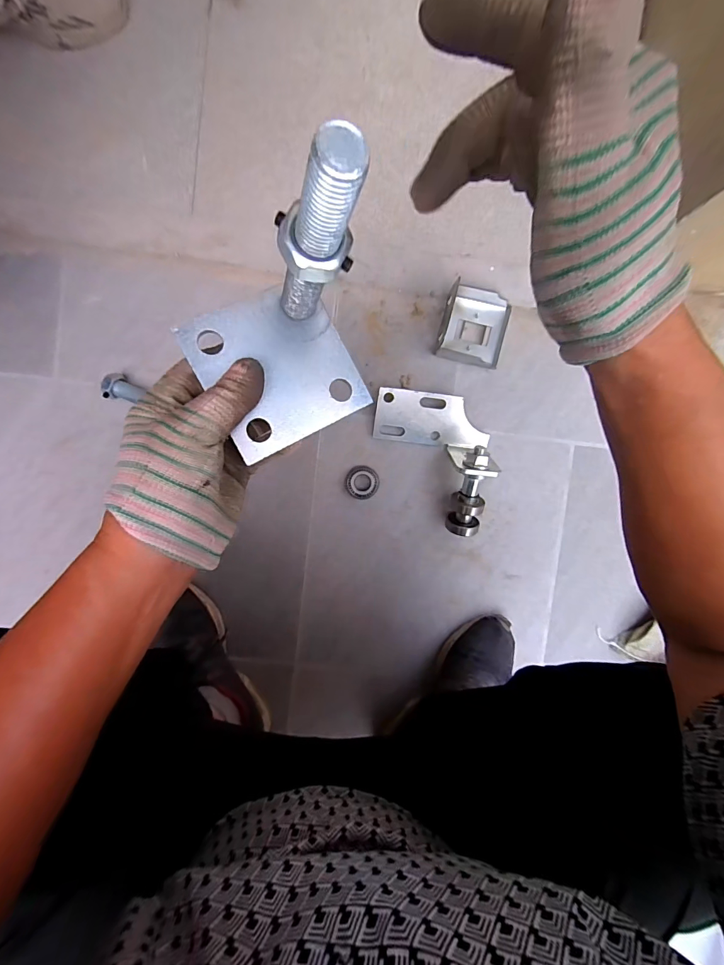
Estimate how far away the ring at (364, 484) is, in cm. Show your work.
Endpoints: (344, 482), (379, 482)
Actual size ≈ 5.6 cm
Apparent size = 379 − 344 = 35 px
Focal length ≈ 400 px
Depth = focal length × actual size / apparent size = 400 × 5.6 / 35 = 64.0 cm
